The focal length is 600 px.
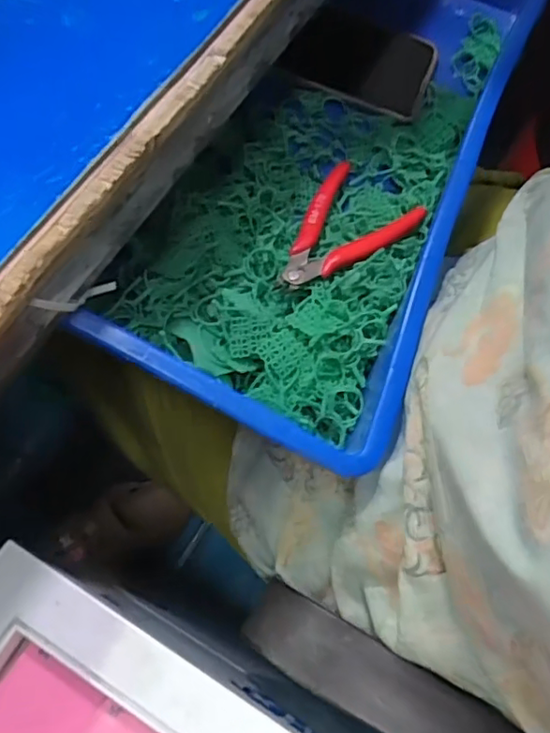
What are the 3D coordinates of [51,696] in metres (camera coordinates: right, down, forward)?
(-0.133, 0.197, 0.356)

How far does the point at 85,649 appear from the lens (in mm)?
346

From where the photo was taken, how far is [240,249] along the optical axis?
1.347 ft

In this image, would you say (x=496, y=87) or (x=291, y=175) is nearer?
(x=496, y=87)

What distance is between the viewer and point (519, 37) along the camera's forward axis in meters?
0.417

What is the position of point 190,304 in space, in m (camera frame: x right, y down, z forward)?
(-0.055, -0.041, 0.400)

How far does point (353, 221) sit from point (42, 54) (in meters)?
0.217

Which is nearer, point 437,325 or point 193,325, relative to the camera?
point 437,325

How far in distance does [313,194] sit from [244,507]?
0.776 ft

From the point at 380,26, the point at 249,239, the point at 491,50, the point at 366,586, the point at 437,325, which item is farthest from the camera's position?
the point at 380,26

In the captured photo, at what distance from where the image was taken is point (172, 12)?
32.4cm

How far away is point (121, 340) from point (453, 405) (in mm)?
177

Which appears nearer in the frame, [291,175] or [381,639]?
[381,639]

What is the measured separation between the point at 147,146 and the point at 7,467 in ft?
2.904

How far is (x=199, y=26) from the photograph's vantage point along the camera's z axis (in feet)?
1.042

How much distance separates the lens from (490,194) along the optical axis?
48.4 cm

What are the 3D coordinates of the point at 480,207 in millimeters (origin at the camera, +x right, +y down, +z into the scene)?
(166, -128, 480)

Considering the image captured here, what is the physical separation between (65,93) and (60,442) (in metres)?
0.818

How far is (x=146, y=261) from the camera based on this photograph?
41.0cm

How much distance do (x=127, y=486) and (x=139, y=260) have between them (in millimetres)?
565

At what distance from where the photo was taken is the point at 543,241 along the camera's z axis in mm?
253

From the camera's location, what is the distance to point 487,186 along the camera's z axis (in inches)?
19.09

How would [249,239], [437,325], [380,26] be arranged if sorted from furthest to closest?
[380,26] > [249,239] > [437,325]
